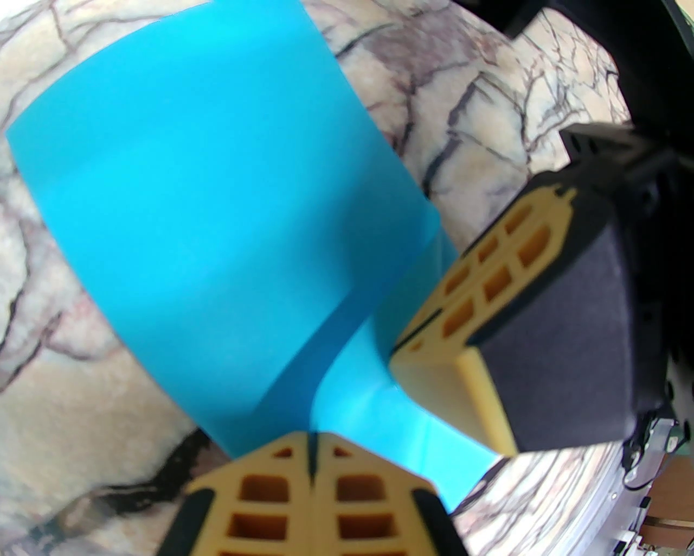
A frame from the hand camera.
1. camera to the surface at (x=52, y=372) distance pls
roughly 7.0 centimetres
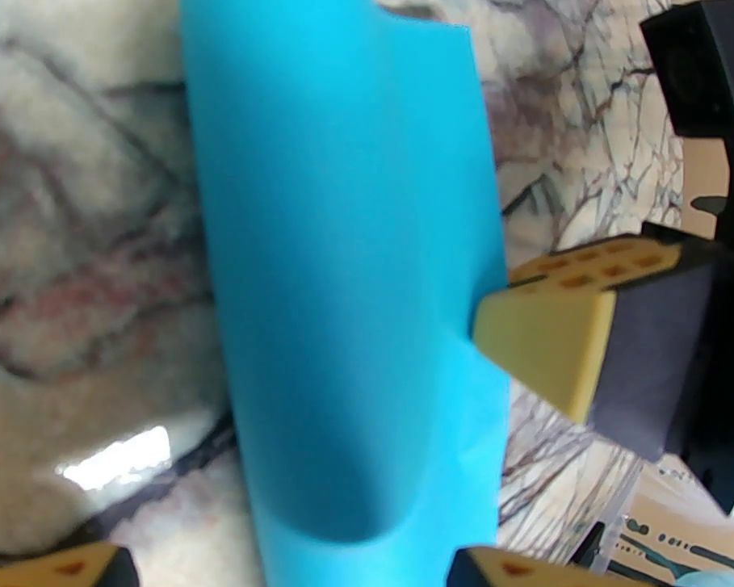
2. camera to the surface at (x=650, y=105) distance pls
roughly 34.9 centimetres
